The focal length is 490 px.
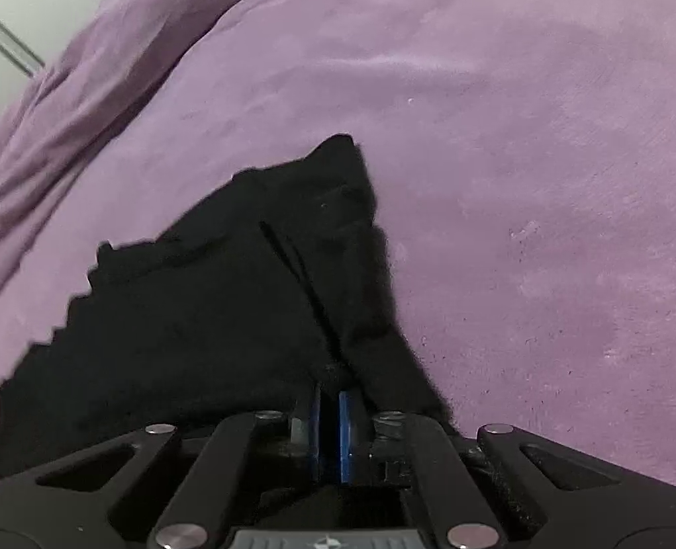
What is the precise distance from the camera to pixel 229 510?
0.205 ft

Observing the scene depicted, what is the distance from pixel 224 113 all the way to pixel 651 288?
0.334 metres

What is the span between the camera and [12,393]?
332 millimetres

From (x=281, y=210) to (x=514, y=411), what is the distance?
0.146 meters

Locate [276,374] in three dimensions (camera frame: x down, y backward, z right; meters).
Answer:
(0.034, -0.165, -0.021)

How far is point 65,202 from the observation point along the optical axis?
61.4cm

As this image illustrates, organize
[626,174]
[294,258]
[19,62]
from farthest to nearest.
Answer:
[19,62]
[294,258]
[626,174]

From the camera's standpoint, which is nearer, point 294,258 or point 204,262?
point 294,258

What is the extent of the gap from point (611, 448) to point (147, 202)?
368 mm

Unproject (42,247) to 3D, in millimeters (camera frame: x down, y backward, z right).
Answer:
(-37, -576, -395)

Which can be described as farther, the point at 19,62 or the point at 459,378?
the point at 19,62

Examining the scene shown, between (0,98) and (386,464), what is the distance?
7.249ft

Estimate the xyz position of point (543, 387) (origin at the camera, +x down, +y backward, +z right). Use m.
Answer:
(0.030, -0.120, 0.054)

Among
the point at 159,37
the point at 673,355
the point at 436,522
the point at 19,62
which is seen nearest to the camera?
the point at 436,522

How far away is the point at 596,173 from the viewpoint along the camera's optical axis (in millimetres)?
145

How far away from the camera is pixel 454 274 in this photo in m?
0.161

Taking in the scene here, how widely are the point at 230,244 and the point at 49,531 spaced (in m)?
0.197

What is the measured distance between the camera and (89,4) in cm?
153.5

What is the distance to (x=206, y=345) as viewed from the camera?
0.199 meters

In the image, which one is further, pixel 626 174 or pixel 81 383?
pixel 81 383

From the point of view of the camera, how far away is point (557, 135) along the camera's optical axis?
6.43 inches

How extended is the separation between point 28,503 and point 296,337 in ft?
0.389

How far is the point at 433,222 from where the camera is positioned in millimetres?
179
